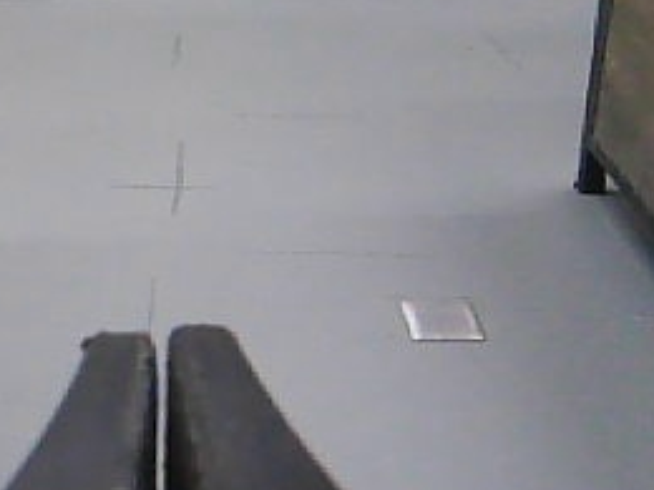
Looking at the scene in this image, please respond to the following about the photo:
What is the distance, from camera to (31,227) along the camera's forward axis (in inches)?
92.57

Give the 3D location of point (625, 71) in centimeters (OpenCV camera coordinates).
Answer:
(52.2, -31.2, 229.5)

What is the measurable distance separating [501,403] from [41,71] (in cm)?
176.0

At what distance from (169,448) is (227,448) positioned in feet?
0.040

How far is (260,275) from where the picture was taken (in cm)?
221.4

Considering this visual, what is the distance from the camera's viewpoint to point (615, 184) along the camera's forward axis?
262.6cm

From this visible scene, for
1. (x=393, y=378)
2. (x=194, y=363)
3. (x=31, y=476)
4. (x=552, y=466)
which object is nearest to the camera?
(x=31, y=476)

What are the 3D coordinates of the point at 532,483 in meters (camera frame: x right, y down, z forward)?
(0.260, 0.308, 1.732)

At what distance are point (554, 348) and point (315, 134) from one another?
94.8cm

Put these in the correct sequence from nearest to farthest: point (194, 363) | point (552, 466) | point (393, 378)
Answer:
point (194, 363)
point (552, 466)
point (393, 378)

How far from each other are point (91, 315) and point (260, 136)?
2.829 ft

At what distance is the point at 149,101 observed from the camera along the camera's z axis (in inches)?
117.66

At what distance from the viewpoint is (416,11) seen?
12.243 ft

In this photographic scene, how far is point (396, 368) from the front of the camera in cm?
196.2

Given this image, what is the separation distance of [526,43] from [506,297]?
1445mm

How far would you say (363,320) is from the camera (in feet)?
6.852

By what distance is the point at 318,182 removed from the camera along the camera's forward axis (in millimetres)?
2590

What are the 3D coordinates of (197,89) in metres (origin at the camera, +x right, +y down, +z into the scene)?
(-0.320, -0.385, 3.069)

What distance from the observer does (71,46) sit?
11.017ft

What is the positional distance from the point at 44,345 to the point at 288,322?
0.398 m

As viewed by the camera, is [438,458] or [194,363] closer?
[194,363]

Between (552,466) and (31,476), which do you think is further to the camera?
(552,466)
